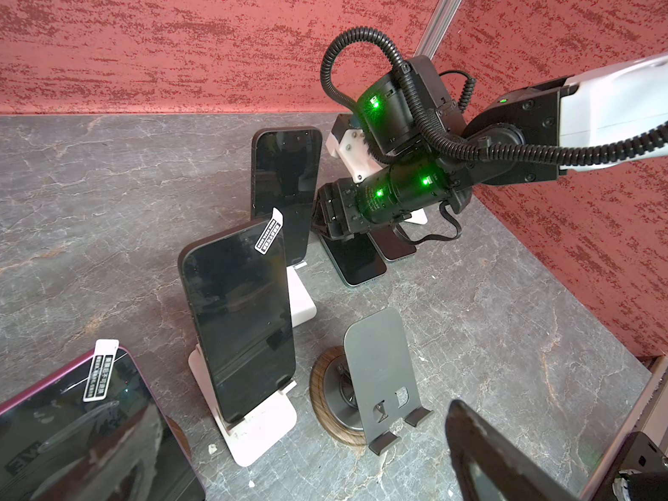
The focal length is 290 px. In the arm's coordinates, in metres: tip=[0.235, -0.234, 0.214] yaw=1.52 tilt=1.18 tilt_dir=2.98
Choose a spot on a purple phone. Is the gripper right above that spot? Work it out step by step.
Purple phone: pixel (57, 452)
Spot straight below the gripper: (237, 479)
Error right in the image ~ -0.099 m
Error up in the image ~ 0.002 m
Image right, in the arm's axes = (cos(yaw), sin(yaw)) = (cos(1.52), sin(1.52)) = (0.051, 0.999)
Image up, in the arm's axes = (-sin(yaw), cos(yaw)) = (-0.999, 0.051)
Move = error right * image right + error up * image up = -0.099 * (0.051, 0.999) + 0.002 * (-0.999, 0.051) = (-0.007, -0.099) m
Target = tip + move = (0.235, -0.234) + (-0.007, -0.099) = (0.228, -0.333) m
Distance to move = sqrt((-0.007)**2 + (-0.099)**2) = 0.099 m
Lined up (within 0.02 m)? 0.099 >= 0.02, so no
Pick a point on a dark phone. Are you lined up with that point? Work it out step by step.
Dark phone: pixel (284, 148)
Spot straight below the gripper: (237, 479)
Error right in the image ~ -0.003 m
Error up in the image ~ 0.210 m
Image right, in the arm's axes = (cos(yaw), sin(yaw)) = (cos(1.52), sin(1.52)) = (0.051, 0.999)
Image up, in the arm's axes = (-sin(yaw), cos(yaw)) = (-0.999, 0.051)
Move = error right * image right + error up * image up = -0.003 * (0.051, 0.999) + 0.210 * (-0.999, 0.051) = (-0.210, 0.008) m
Target = tip + move = (0.235, -0.234) + (-0.210, 0.008) = (0.025, -0.226) m
Distance to move = sqrt((-0.210)**2 + 0.008**2) = 0.210 m
Lined up (within 0.02 m)? 0.210 >= 0.02, so no
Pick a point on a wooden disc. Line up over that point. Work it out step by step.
Wooden disc: pixel (353, 438)
Spot straight below the gripper: (237, 479)
Error right in the image ~ 0.108 m
Error up in the image ~ 0.032 m
Image right, in the arm's axes = (cos(yaw), sin(yaw)) = (cos(1.52), sin(1.52)) = (0.051, 0.999)
Image up, in the arm's axes = (-sin(yaw), cos(yaw)) = (-0.999, 0.051)
Move = error right * image right + error up * image up = 0.108 * (0.051, 0.999) + 0.032 * (-0.999, 0.051) = (-0.026, 0.110) m
Target = tip + move = (0.235, -0.234) + (-0.026, 0.110) = (0.209, -0.124) m
Distance to move = sqrt((-0.026)**2 + 0.110**2) = 0.113 m
Lined up already (within 0.02 m)? 0.113 >= 0.02, so no
